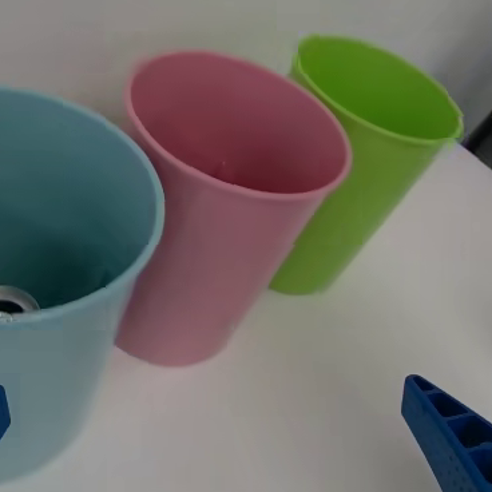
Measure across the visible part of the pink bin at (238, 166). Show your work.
Actual span: about 23.7 cm
Opposite edges: (230, 336), (240, 61)
Span in the image = sqrt((240 - 230)^2 + (336 - 61)^2) = 275 px
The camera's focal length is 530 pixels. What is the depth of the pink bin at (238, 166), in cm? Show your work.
Depth = focal length * actual span / span in the image = 530 * 23.7 / 275 = 45.7 cm
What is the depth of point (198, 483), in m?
0.419
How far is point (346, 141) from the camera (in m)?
0.384
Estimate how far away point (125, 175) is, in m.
0.314
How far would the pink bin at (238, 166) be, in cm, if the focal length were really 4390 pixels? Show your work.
Depth = focal length * actual span / span in the image = 4390 * 23.7 / 275 = 378.3 cm
